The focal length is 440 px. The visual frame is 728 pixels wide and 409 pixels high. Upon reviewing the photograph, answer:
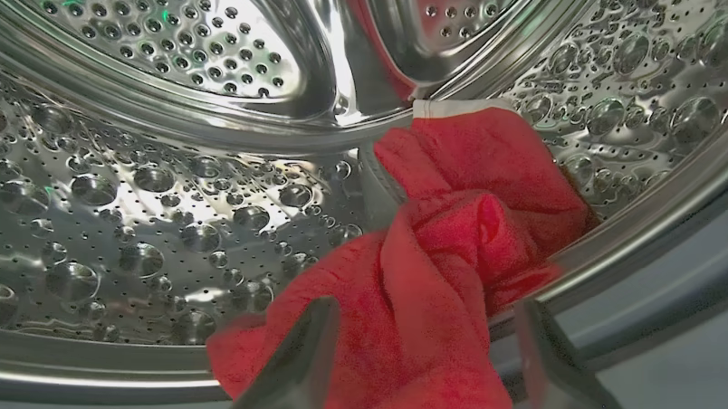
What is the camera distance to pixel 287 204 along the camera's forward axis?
0.355m

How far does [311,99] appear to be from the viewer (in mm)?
391

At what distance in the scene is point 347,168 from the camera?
1.235ft

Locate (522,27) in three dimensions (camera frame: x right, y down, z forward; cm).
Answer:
(11.7, -13.0, 32.8)

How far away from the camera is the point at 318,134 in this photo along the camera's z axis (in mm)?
397

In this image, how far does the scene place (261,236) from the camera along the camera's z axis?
0.331 metres

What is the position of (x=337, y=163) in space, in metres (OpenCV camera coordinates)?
(-0.020, -0.032, 0.379)

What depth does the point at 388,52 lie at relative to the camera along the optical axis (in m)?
0.362

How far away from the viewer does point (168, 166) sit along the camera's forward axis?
0.356 m

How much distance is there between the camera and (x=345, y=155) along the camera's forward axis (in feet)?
1.257

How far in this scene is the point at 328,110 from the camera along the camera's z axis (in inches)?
15.50
